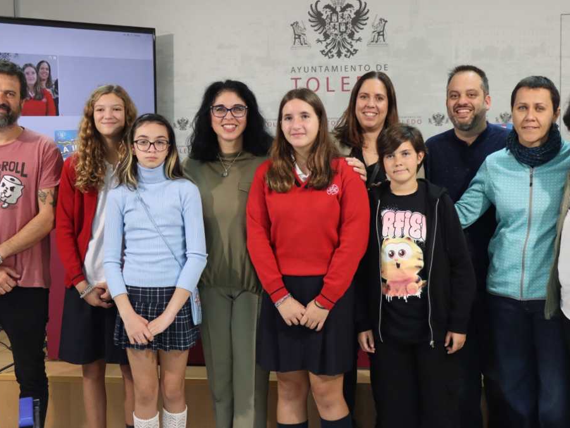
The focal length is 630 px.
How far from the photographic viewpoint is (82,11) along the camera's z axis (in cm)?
492

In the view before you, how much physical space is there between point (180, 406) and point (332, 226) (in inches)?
36.1

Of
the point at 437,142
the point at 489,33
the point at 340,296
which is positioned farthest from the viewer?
the point at 489,33

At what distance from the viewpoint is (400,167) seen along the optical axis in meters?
2.13

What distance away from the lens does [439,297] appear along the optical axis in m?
2.15

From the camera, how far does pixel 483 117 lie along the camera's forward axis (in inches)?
98.9

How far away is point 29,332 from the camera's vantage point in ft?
8.26

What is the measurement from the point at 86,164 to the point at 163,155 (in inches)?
13.0

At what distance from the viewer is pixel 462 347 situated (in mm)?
2355

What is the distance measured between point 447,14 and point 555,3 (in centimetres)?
73

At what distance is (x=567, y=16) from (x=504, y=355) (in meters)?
3.01

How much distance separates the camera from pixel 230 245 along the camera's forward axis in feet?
7.87

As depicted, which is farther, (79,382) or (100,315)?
(79,382)

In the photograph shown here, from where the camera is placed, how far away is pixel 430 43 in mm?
4519

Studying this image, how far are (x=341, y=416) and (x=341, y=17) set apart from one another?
3.20m

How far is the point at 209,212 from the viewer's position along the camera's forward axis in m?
2.43

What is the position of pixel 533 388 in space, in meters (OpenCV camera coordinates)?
(0.91, 0.64, 2.29)

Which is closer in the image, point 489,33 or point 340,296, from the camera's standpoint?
point 340,296

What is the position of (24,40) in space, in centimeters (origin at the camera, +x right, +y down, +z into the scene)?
(-182, -122, 440)

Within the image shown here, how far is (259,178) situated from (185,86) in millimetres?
2820

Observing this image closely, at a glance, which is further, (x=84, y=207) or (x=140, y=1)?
(x=140, y=1)

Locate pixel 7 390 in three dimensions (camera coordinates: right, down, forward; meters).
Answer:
(-1.33, 0.85, 3.03)

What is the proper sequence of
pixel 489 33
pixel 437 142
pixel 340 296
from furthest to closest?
pixel 489 33, pixel 437 142, pixel 340 296
